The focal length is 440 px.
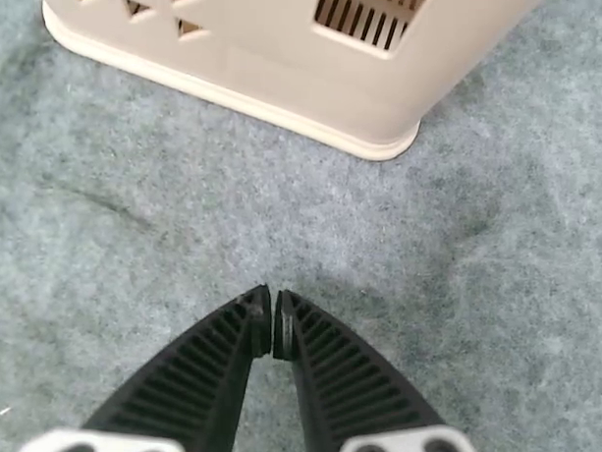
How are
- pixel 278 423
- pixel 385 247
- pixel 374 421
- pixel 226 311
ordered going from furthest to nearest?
pixel 385 247 → pixel 278 423 → pixel 226 311 → pixel 374 421

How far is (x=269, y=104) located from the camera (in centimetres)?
17.1

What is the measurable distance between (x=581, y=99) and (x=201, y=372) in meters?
0.195

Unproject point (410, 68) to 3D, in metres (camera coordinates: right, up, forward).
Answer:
(0.030, 0.043, 0.121)

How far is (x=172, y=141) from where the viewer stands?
163 millimetres

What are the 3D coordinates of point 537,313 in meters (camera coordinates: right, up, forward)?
(0.089, -0.033, 0.167)

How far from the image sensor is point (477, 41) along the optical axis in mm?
105

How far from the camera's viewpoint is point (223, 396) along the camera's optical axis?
0.088m

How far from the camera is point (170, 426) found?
0.081 meters

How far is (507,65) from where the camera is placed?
192 mm

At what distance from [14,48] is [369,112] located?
0.131 meters

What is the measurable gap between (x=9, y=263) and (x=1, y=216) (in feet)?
0.053

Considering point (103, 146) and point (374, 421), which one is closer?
point (374, 421)

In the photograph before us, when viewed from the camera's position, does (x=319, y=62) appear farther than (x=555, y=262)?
No

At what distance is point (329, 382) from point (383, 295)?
2.80 inches

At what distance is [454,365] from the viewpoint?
0.515ft

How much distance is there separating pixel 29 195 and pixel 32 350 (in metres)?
0.051

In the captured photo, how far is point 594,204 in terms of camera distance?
182 millimetres

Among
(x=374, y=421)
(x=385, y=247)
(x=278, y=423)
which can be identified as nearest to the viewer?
(x=374, y=421)

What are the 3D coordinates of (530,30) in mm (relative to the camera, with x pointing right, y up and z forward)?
(103, 88, 199)

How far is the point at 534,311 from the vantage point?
167 mm

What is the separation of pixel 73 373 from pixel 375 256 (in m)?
0.107

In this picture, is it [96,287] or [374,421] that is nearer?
[374,421]
